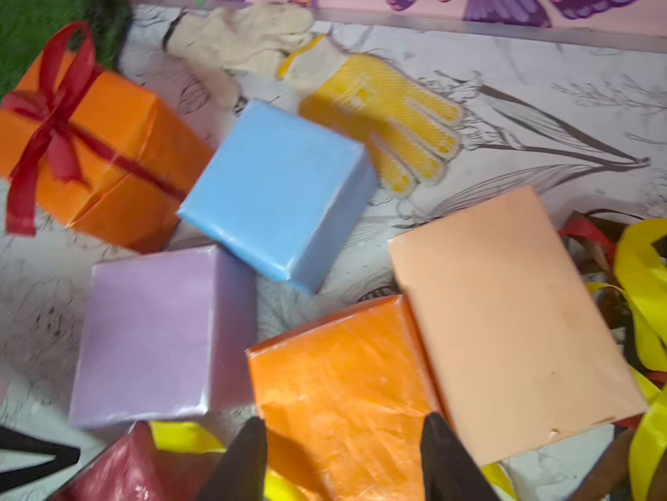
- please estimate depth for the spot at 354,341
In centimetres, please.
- ~25.8 cm.
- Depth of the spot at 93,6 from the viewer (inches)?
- ~19.0 in.
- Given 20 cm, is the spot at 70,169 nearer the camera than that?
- No.
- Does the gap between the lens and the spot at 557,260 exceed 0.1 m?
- Yes.
